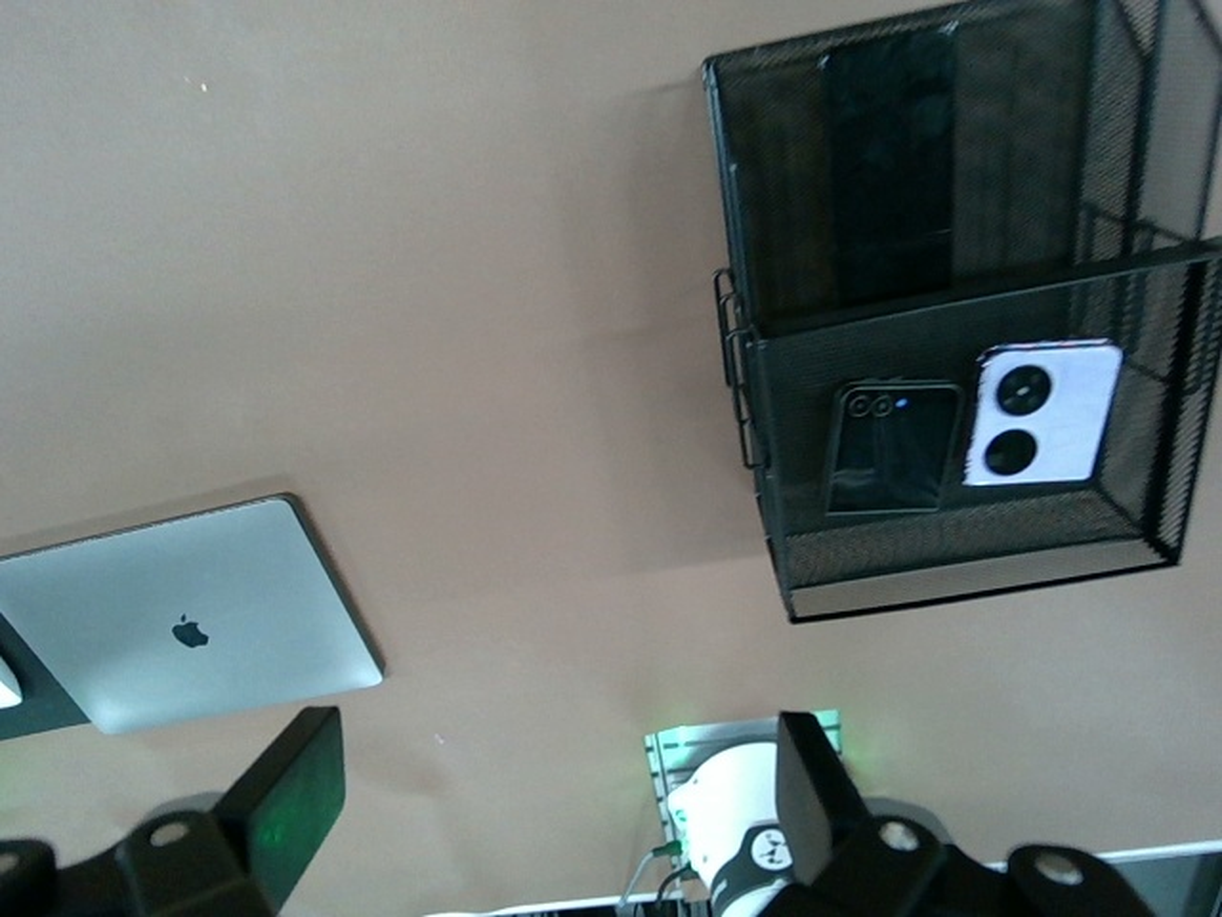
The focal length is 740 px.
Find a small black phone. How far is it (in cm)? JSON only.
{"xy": [892, 425], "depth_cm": 42.4}
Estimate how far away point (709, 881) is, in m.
0.672
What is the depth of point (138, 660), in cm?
68.1
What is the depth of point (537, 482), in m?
0.607
